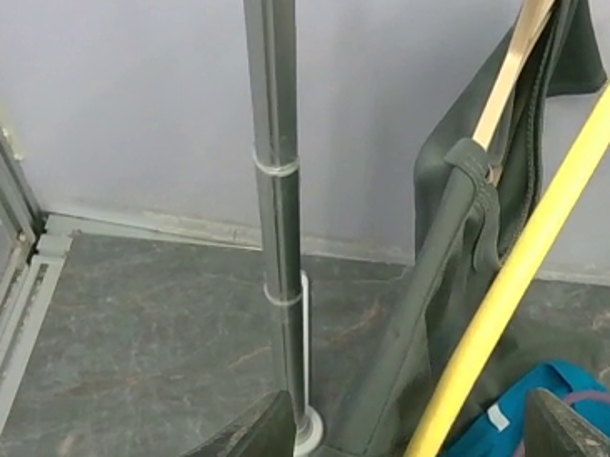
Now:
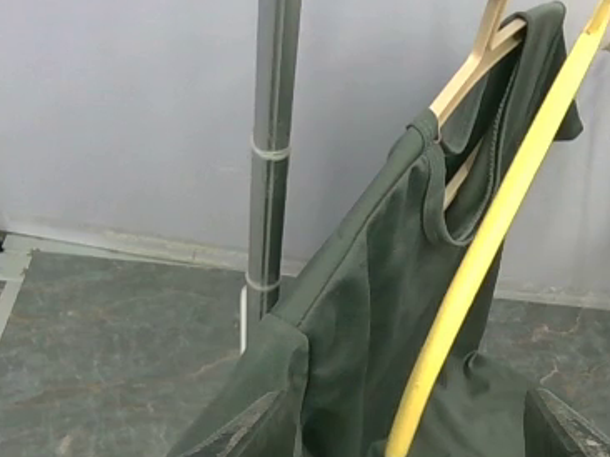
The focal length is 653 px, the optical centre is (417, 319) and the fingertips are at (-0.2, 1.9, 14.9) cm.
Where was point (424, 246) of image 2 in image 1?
[472, 275]
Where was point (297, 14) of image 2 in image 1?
[291, 12]
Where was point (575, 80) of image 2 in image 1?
out of view
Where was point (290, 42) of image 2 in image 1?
[286, 46]
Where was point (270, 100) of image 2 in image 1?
[269, 115]
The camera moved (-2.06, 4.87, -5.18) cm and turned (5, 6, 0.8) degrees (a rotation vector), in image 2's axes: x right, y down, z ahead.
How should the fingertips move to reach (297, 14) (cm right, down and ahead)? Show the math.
Match in image 1: (291, 12)
Lens distortion: small
Without the rotation = (291, 12) rotated by (-5, -6, -0.8) degrees = (220, 74)
Shift in x = 220 - 297 = -77 px
Pixels from centre = 220 - 417 = -197 px
Depth = (focal length · move right - pixels from centre · move ahead) / shift = (653 · (-2.06) - (-197) · (-5.18)) / (-77) = (-1345.18 - 1020.46) / (-77) = -2365.64 / (-77) = 30.7 cm
Right of the camera = (x - centre x) · depth / focal length = (297 - 417) · 30.7 / 653 = -5.6 cm
Down from the camera = (y - centre y) · depth / focal length = (14 - 319) · 30.7 / 653 = -14.3 cm
From the fingertips = (right, down, depth) - fingertips = (-5.6, -14.3, 30.7) - (-0.2, 1.9, 14.9) = (-5.4, -16.2, 15.8) cm
Would the fingertips close on that exact spot? no
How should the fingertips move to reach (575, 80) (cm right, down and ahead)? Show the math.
Match in image 1: out of view, so can't triangulate
Depth ≈ 31.8 cm
Right of the camera = (x - centre x) · depth / focal length = (575 - 417) · 31.8 / 653 = 7.7 cm
Down from the camera = (y - centre y) · depth / focal length = (80 - 319) · 31.8 / 653 = -11.6 cm
From the fingertips = (right, down, depth) - fingertips = (7.7, -11.6, 31.8) - (-0.2, 1.9, 14.9) = (7.9, -13.5, 16.9) cm
Would the fingertips close on that exact spot? no
